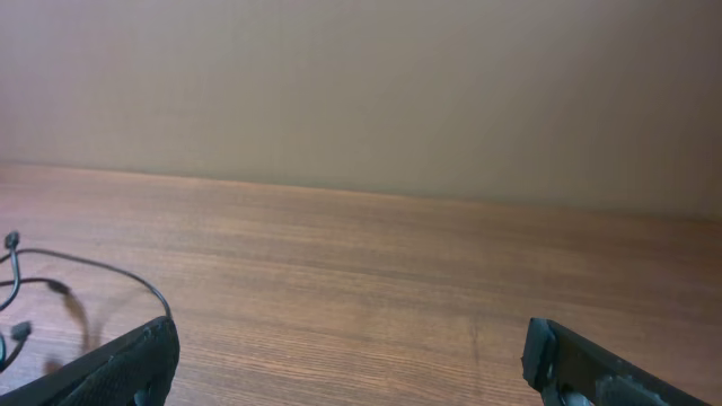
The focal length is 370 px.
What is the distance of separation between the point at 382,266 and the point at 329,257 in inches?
2.63

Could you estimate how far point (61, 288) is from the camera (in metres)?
0.387

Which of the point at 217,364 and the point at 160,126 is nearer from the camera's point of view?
the point at 217,364

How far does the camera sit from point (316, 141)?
619mm

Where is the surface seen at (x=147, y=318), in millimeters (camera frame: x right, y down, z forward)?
(-204, 113, 352)

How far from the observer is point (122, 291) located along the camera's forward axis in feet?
1.268

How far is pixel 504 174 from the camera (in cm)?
59.6

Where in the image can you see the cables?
[51, 283]

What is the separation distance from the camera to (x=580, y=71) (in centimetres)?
51.8

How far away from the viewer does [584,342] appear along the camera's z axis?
7.8 cm

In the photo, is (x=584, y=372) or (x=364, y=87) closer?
(x=584, y=372)

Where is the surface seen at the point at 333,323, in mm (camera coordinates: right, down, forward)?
(-23, 117, 355)

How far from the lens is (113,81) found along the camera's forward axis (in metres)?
0.626

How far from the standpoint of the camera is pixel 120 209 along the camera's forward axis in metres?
0.553

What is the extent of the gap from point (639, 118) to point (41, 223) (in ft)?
2.857

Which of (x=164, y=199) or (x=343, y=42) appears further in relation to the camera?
(x=164, y=199)

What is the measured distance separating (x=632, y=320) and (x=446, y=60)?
399mm

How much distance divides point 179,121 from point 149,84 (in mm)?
76
